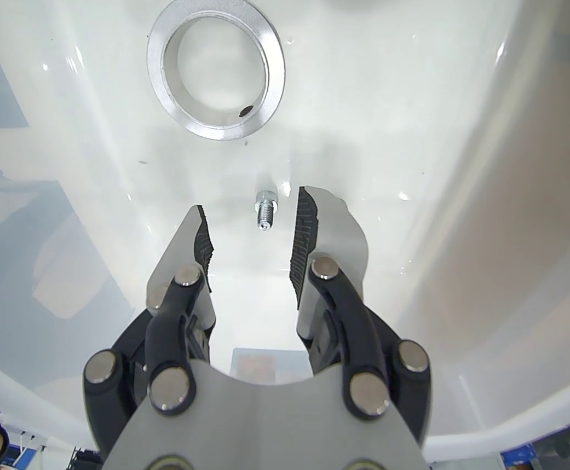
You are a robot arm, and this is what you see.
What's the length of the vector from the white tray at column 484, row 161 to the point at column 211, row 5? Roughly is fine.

13 centimeters

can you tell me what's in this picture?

a two-fingered gripper is reaching into a glossy white bin that holds a small metal bolt-like piece and a silver metal ring.

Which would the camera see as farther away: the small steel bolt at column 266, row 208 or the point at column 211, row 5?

The small steel bolt at column 266, row 208

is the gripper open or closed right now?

it's open

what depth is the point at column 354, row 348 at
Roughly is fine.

7 centimeters

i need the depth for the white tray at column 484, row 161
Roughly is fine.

12 centimeters

